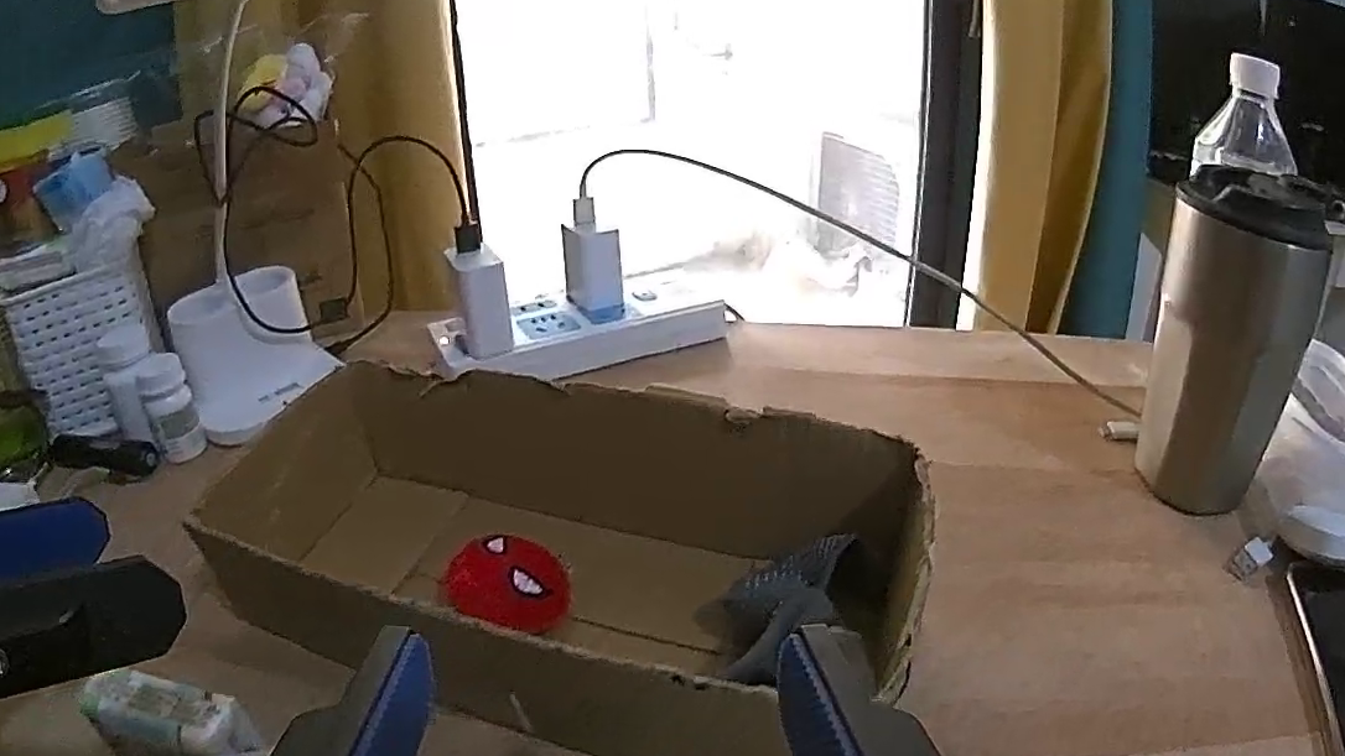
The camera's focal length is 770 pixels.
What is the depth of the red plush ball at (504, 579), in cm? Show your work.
Physical size ~ 4.9 cm
Edge pixels: (449, 562), (571, 601)
Apparent size = sqrt((571 - 449)**2 + (601 - 562)**2) = 128 px
Distance from the camera = focal length * physical size / apparent size = 770 * 4.9 / 128 = 29.5 cm
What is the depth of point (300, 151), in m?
0.46
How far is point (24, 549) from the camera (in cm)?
16.1
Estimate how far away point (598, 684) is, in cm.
20.4
